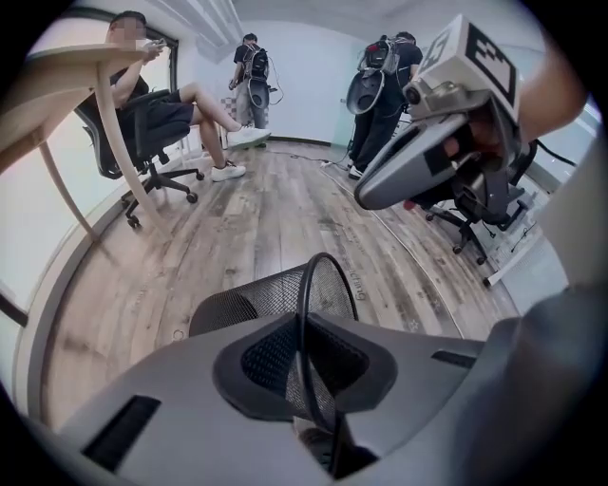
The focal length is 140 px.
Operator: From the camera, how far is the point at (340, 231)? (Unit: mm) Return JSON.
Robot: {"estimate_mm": 719}
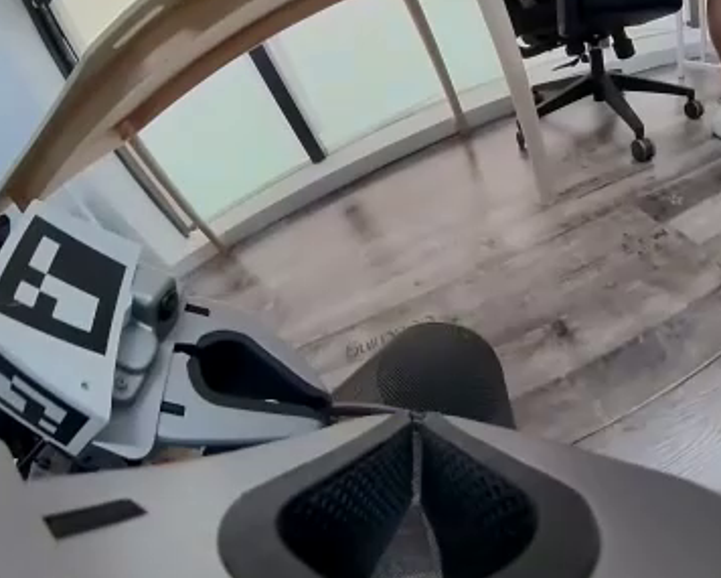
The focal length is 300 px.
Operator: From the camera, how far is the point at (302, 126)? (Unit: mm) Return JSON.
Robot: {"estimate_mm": 1392}
